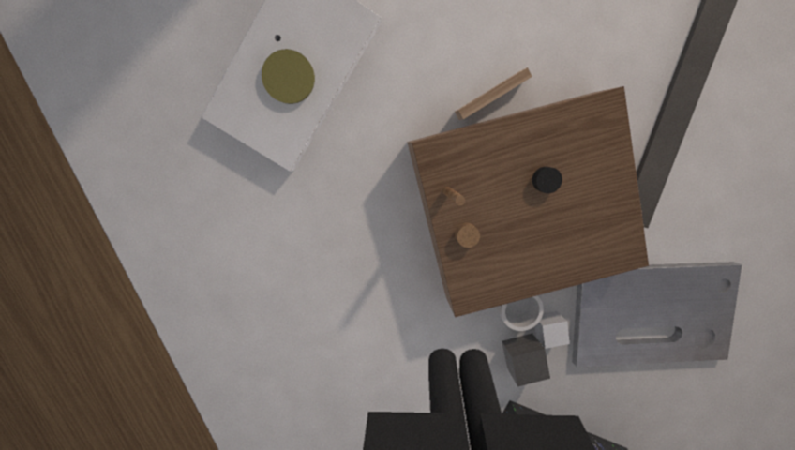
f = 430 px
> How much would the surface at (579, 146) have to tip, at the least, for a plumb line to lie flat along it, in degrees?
90
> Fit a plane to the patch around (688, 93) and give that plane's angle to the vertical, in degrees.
90
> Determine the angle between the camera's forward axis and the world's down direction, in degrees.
12
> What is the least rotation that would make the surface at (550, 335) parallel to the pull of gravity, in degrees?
90
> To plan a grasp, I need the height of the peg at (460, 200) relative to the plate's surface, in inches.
2
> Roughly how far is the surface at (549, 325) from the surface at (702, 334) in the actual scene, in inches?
7
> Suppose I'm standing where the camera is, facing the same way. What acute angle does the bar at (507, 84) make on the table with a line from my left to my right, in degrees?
31
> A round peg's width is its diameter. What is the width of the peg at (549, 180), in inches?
1
